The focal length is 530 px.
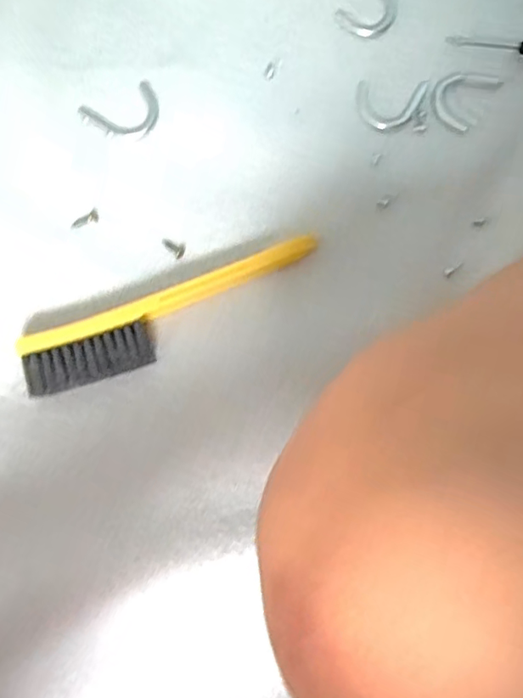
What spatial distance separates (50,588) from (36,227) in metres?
0.20

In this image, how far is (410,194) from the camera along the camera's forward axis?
12.59 inches

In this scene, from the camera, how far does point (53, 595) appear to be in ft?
0.85

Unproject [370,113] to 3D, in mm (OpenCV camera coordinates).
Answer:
(68, -147, 331)

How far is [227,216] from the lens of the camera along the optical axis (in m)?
0.31

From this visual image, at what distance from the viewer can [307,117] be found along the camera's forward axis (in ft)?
1.08

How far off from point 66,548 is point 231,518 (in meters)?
0.08

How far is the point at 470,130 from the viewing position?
12.95 inches

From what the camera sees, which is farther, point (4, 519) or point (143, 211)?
point (143, 211)

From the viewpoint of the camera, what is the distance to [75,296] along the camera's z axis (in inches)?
11.79

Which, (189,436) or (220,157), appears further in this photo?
(220,157)

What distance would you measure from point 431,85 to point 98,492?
31.2 cm

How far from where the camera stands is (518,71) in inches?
13.23

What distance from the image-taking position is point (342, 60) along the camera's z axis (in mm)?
340

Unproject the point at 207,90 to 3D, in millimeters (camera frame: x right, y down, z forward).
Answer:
(-33, -160, 329)

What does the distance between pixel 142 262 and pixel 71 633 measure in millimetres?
195

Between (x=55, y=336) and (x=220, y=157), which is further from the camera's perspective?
(x=220, y=157)

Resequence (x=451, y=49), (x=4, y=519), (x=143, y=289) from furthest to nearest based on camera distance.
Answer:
(x=451, y=49) > (x=143, y=289) > (x=4, y=519)

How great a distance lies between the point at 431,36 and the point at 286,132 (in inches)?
4.56

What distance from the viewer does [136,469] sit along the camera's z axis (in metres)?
0.28

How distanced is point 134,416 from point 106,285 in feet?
0.25

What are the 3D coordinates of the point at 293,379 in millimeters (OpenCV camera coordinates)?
(17, 17, 290)

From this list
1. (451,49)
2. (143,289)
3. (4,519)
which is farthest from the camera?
(451,49)
